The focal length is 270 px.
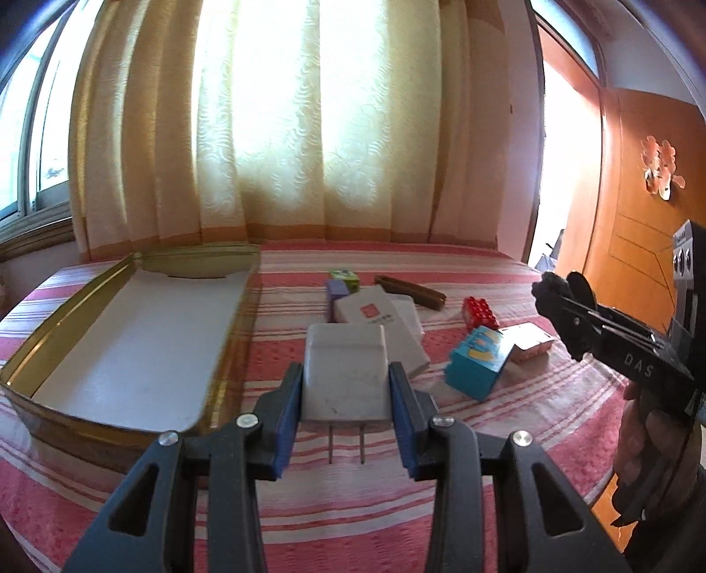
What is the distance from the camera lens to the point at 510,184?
67.5 cm

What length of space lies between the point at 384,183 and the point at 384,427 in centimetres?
52.2

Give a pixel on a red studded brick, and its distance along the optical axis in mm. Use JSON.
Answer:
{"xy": [481, 311], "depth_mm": 282}

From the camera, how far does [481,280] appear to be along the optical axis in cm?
44.2

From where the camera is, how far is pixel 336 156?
19.12 inches

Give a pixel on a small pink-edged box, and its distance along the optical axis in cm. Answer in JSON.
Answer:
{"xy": [532, 342], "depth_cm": 23.1}

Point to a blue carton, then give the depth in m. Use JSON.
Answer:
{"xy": [479, 359], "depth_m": 0.182}

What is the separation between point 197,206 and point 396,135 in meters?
0.431

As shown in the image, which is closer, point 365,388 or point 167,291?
point 365,388

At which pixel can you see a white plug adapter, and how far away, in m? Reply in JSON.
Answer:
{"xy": [344, 375], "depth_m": 0.107}

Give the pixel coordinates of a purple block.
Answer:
(336, 293)

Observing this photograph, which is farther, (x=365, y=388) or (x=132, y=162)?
(x=132, y=162)

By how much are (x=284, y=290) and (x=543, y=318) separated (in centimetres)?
37.5

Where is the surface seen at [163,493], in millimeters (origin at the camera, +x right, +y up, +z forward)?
(-45, -48, 42)

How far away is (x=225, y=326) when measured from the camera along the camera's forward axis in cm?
23.8

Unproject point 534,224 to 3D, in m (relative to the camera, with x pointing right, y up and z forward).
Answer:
(0.710, 0.291, 0.803)

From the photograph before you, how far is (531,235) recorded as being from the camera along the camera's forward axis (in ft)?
2.702

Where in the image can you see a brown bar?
(411, 289)

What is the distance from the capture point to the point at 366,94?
41.3 centimetres

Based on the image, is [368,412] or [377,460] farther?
[377,460]

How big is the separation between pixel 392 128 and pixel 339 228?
247 mm

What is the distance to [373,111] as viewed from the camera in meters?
0.434

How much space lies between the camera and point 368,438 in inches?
5.95
